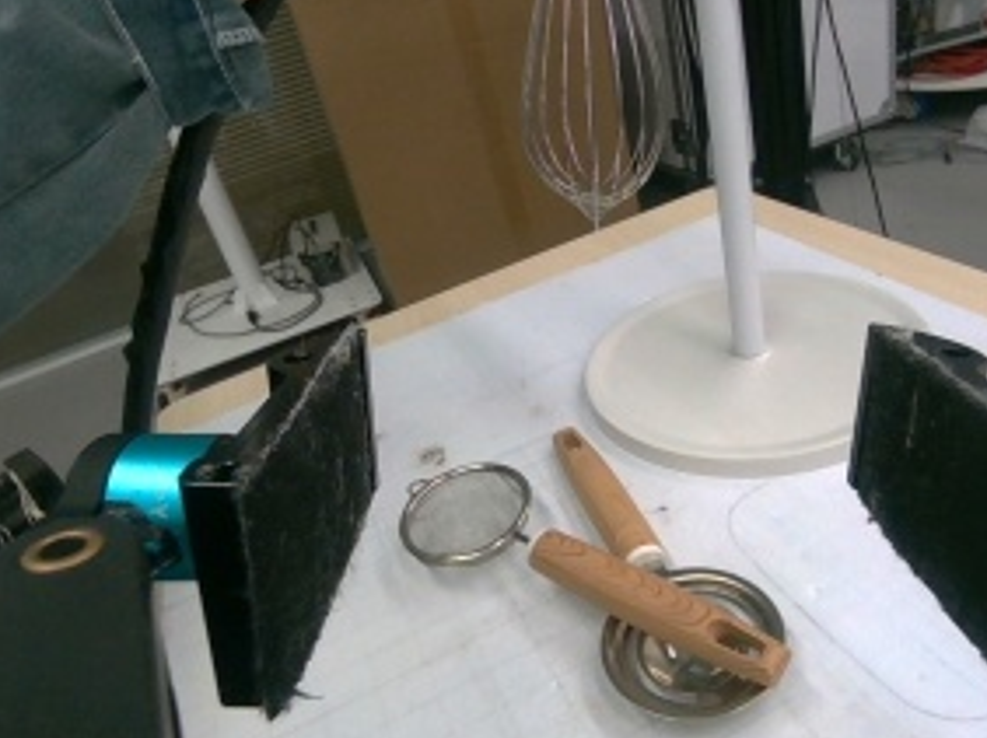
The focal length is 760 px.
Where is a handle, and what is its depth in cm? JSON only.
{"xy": [673, 613], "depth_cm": 29.6}
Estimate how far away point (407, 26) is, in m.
1.794
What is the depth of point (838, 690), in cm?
28.4
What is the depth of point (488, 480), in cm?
44.0
